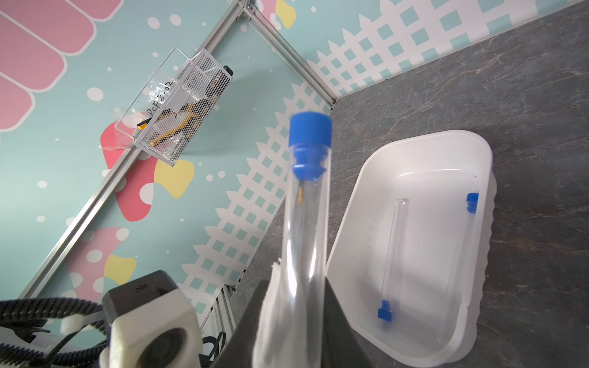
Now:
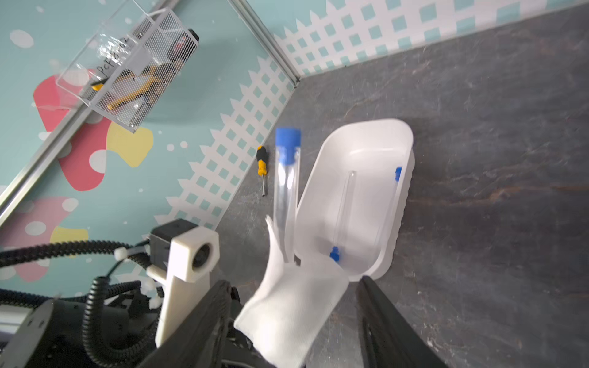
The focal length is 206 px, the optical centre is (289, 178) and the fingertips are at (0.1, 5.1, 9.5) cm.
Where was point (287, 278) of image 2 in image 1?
out of view
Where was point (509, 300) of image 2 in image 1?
out of view
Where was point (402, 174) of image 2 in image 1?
[481, 204]
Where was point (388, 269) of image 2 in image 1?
[472, 348]
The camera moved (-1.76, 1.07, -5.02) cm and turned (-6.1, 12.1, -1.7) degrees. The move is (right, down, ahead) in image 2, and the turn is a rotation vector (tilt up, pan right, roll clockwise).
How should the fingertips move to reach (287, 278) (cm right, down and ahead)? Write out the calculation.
Match in image 1: out of view, so can't triangulate
Depth ≈ 12.7 cm
Right of the camera ≈ -0.1 cm
Down from the camera ≈ 5.8 cm
Offset = (right, down, depth) - fingertips = (-0.1, 5.8, 12.7) - (0.1, 5.1, 9.5) = (-0.2, 0.7, 3.2) cm
Is that point where the fingertips would close? no
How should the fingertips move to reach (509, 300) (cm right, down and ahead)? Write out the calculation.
Match in image 1: out of view, so can't triangulate
Depth ≈ 21.5 cm
Right of the camera ≈ 23.0 cm
Down from the camera ≈ 11.9 cm
Offset = (right, down, depth) - fingertips = (23.0, 11.9, 21.5) - (0.1, 5.1, 9.5) = (22.9, 6.8, 12.0) cm
Is that point where the fingertips would close? no
